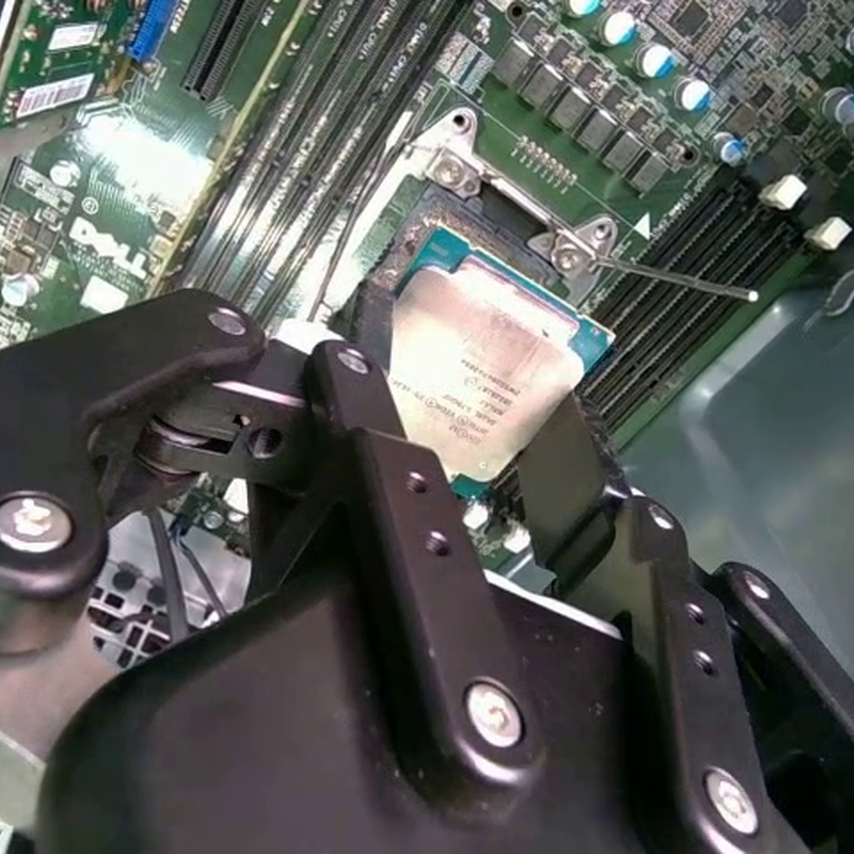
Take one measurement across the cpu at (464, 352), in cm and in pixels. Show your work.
True size ≈ 4.5 cm
Opposite edges: (390, 295), (548, 416)
Apparent size = sqrt((548 - 390)^2 + (416 - 295)^2) = 199 px
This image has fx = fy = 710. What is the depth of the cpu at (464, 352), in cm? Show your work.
Depth = focal length * true size / apparent size = 710 * 4.5 / 199 = 16.1 cm
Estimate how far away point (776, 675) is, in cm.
10.3
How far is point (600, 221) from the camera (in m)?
0.222
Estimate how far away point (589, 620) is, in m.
0.097
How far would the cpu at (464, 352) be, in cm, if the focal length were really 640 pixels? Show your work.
Depth = focal length * true size / apparent size = 640 * 4.5 / 199 = 14.5 cm
